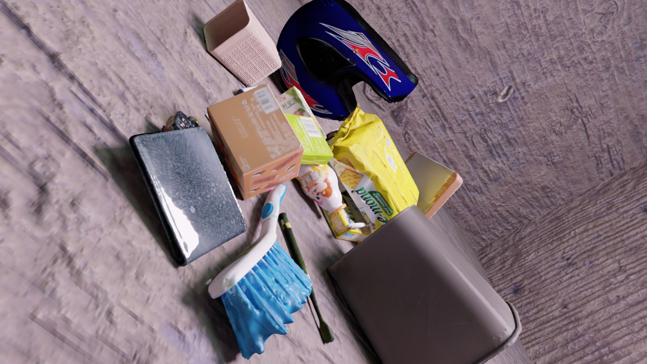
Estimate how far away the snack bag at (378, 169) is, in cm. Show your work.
Edge pixels: (343, 121), (399, 213)
True size ≈ 20.1 cm
Apparent size = √((399 - 343)² + (213 - 121)²) = 108 px
Focal length ≈ 460 px
Depth = focal length · true size / apparent size = 460 · 20.1 / 108 = 85.6 cm
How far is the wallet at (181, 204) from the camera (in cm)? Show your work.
Edge pixels: (146, 133), (195, 260)
True size ≈ 12.8 cm
Apparent size = √((195 - 146)² + (260 - 133)²) = 136 px
Depth = focal length · true size / apparent size = 460 · 12.8 / 136 = 43.3 cm
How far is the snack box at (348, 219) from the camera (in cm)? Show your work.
Edge pixels: (342, 195), (366, 237)
True size ≈ 9.0 cm
Apparent size = √((366 - 342)² + (237 - 195)²) = 48 px
Depth = focal length · true size / apparent size = 460 · 9.0 / 48 = 86.2 cm
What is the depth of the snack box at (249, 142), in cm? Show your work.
Edge pixels: (234, 95), (276, 186)
True size ≈ 12.0 cm
Apparent size = √((276 - 234)² + (186 - 95)²) = 100 px
Depth = focal length · true size / apparent size = 460 · 12.0 / 100 = 55.2 cm
